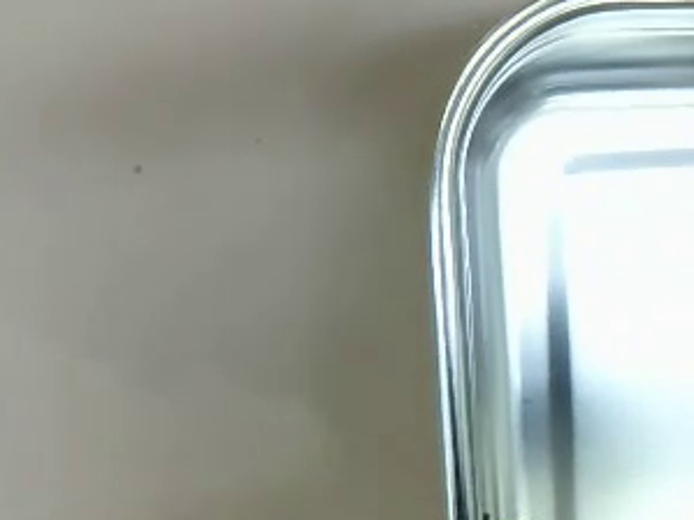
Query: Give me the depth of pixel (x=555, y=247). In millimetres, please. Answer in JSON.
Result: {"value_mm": 172}
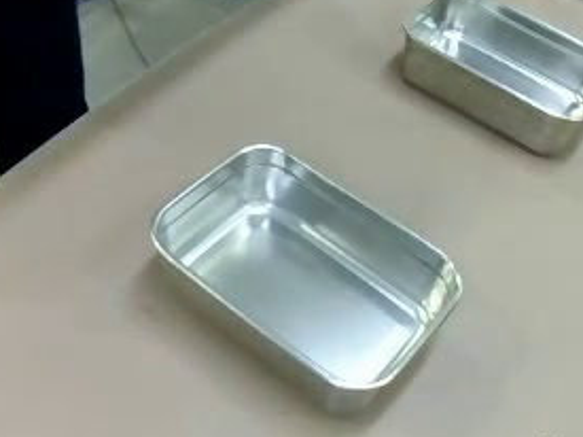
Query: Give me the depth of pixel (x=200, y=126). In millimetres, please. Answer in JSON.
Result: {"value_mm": 639}
